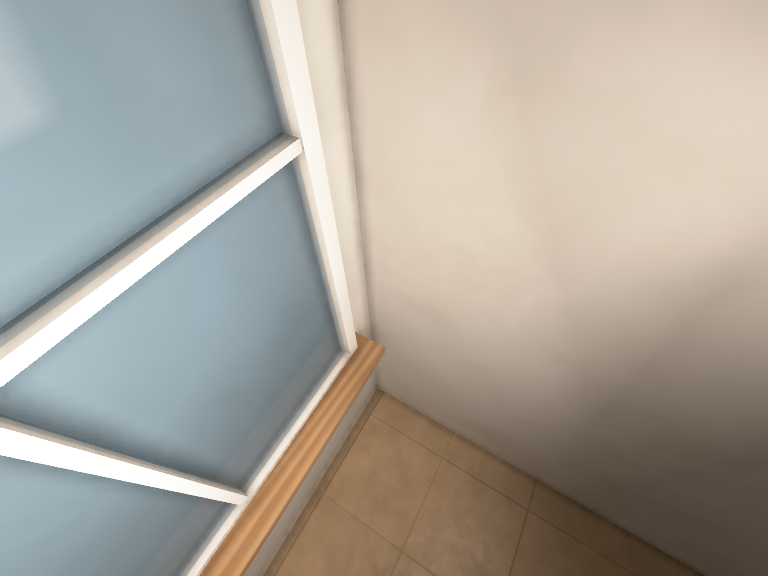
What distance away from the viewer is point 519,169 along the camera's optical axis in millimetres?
603

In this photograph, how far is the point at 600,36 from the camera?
0.42m

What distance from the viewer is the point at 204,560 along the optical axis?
0.86 metres

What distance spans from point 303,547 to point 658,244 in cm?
181.6

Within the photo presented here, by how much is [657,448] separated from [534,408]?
13.49 inches

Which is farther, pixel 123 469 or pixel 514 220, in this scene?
pixel 514 220

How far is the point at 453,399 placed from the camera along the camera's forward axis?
152.1cm

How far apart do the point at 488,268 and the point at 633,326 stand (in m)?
0.33

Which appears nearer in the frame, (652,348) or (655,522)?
(652,348)

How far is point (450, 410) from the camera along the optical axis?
1639mm

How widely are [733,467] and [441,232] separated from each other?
0.98 m

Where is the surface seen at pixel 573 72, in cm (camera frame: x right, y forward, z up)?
(26.3, 46.5, 29.9)

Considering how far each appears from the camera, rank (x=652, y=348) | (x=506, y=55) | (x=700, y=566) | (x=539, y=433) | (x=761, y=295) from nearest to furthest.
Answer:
(x=506, y=55) → (x=761, y=295) → (x=652, y=348) → (x=539, y=433) → (x=700, y=566)

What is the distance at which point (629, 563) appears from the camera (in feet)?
4.92

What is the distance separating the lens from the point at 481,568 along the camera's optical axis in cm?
149.7

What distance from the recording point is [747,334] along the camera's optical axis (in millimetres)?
602

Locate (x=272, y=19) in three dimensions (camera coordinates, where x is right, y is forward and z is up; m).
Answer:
(-0.142, 0.426, 0.342)

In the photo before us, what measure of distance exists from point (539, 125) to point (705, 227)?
11.75 inches

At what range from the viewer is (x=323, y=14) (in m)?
0.54

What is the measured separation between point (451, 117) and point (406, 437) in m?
1.66

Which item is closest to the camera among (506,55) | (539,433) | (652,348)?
(506,55)

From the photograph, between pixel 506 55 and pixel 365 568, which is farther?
pixel 365 568

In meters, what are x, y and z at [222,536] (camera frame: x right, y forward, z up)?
(-0.431, 0.894, -0.664)
